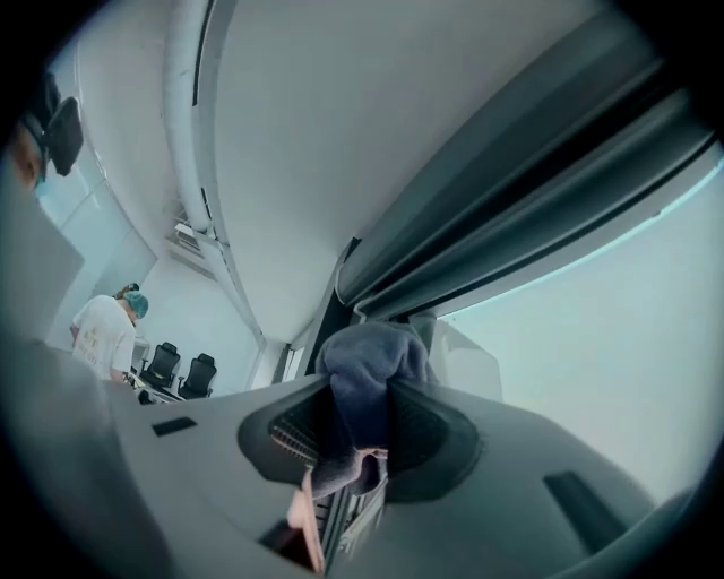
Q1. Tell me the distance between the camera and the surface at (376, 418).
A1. 93 mm

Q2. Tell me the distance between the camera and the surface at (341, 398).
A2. 90 mm

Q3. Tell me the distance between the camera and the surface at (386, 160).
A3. 155 mm

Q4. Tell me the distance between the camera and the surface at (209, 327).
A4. 2995 mm

